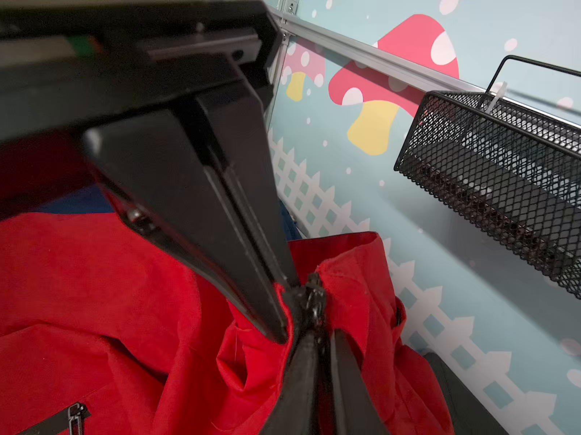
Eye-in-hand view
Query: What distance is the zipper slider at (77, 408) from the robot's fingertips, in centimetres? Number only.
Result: 30.5
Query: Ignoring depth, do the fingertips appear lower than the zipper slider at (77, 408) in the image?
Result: no
